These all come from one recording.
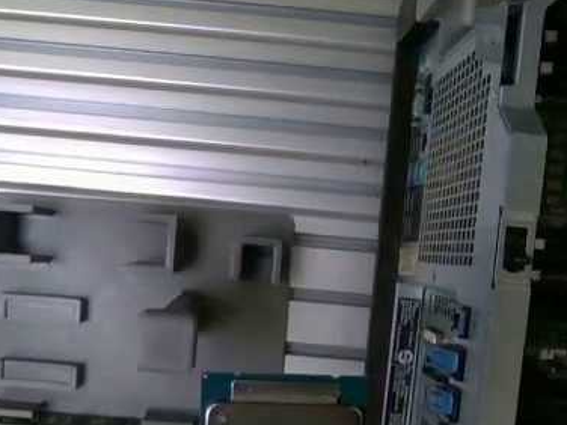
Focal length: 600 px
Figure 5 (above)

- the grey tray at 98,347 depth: 410 mm
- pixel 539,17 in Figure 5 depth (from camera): 289 mm
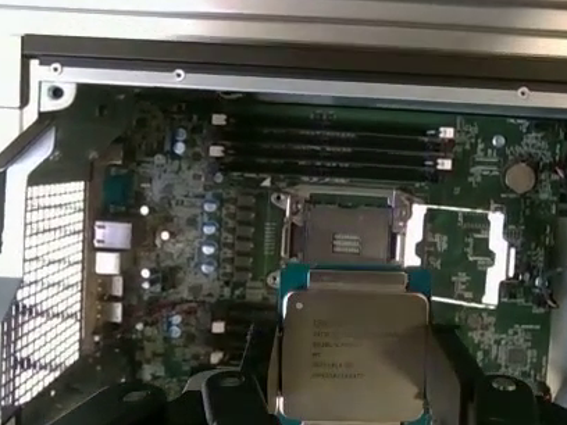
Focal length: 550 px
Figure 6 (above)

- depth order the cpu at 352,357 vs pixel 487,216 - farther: Pixel 487,216
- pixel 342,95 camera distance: 219 mm
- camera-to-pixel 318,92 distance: 218 mm
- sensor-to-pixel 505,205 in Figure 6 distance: 366 mm
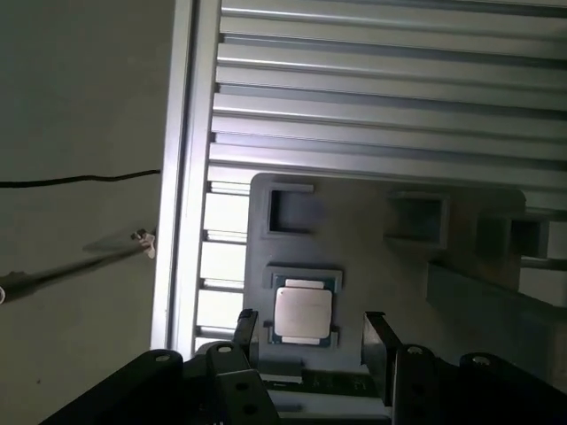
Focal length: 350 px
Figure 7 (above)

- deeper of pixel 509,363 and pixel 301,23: Pixel 301,23
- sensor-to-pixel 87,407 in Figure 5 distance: 407 mm
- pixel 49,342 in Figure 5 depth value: 407 mm
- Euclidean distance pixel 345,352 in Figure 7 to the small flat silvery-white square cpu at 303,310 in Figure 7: 54 mm
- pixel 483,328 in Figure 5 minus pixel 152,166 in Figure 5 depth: -160 mm
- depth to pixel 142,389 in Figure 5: 411 mm
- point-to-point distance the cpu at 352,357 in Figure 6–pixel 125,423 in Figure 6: 78 mm
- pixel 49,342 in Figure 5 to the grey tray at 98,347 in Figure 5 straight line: 36 mm
